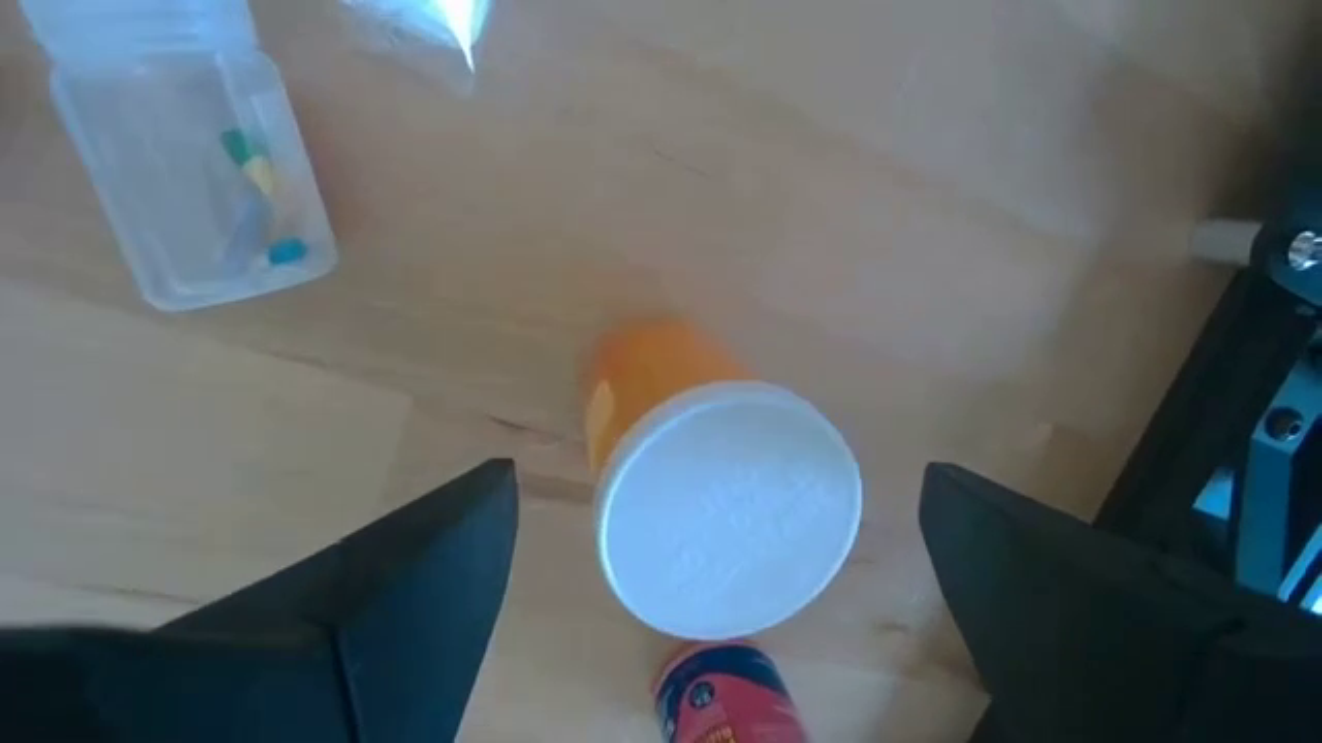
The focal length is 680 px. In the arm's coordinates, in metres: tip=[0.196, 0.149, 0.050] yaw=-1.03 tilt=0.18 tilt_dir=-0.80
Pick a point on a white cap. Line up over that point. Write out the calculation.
White cap: pixel (721, 506)
Going straight down, the gripper lands at: (725, 488)
Error right in the picture ≈ -0.002 m
Error up in the picture ≈ -0.001 m
Picture right, in the arm's axes = (cos(yaw), sin(yaw)) = (cos(-1.03), sin(-1.03)) = (0.515, -0.857)
Picture up, in the arm's axes = (-sin(yaw), cos(yaw)) = (0.857, 0.515)
Move = error right * picture right + error up * picture up = -0.002 * (0.515, -0.857) + (-0.001) * (0.857, 0.515) = (-0.002, 0.001) m
New position = tip + move = (0.196, 0.149) + (-0.002, 0.001) = (0.194, 0.150) m
Length of the move = sqrt((-0.002)^2 + 0.001^2) = 0.002 m
Lined up to begin with (within 0.02 m)? 0.002 < 0.02, so yes
